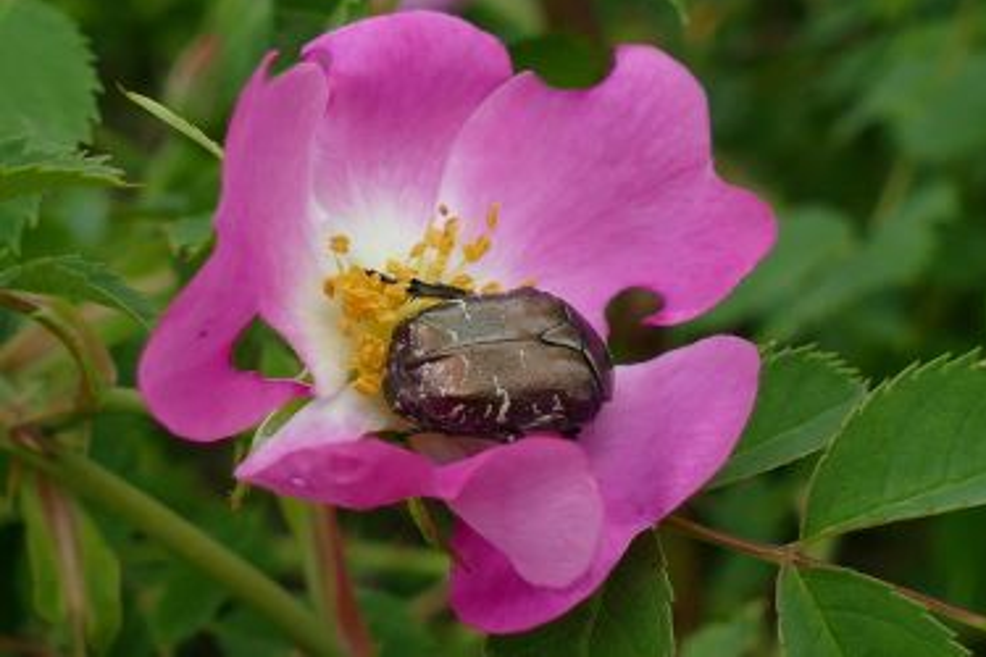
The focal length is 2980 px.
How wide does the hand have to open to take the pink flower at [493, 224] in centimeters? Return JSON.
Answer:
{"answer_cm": 4}
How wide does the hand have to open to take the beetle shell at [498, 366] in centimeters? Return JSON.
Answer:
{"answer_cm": 1}
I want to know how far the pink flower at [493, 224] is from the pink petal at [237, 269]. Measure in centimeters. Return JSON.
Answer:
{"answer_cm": 3}
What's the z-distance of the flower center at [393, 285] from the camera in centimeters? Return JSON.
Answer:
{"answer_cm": 23}
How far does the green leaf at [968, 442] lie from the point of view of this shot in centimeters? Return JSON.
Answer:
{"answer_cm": 21}
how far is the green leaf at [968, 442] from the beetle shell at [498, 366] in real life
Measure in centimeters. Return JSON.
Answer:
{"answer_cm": 4}
